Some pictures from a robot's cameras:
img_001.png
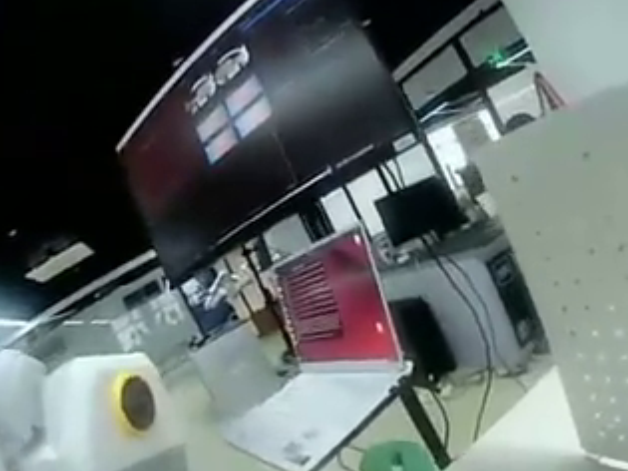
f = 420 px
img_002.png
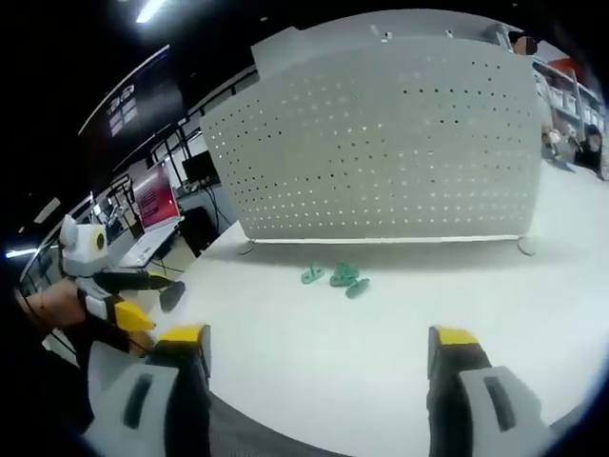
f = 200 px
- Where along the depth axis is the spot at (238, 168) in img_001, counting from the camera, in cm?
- ~69.9 centimetres
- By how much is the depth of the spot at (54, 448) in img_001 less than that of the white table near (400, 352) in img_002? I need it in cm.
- 8.9 centimetres
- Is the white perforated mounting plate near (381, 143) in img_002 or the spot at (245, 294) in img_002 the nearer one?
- the white perforated mounting plate near (381, 143) in img_002
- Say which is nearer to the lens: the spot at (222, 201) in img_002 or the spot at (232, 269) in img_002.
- the spot at (232, 269) in img_002
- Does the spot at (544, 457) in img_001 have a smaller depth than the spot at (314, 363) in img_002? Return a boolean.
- false
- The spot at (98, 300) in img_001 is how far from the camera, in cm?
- ~512.1 centimetres
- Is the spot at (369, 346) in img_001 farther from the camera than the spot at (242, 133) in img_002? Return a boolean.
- true
